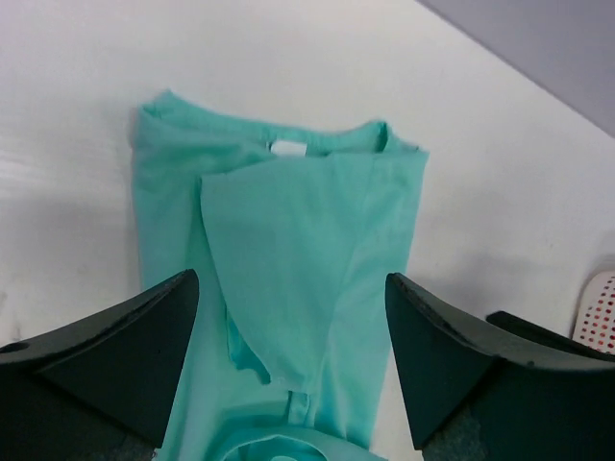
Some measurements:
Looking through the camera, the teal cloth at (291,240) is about 257 mm away.
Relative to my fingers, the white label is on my left.
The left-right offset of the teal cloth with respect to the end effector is 6 mm to the left.
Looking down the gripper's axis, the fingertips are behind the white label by 124 mm.
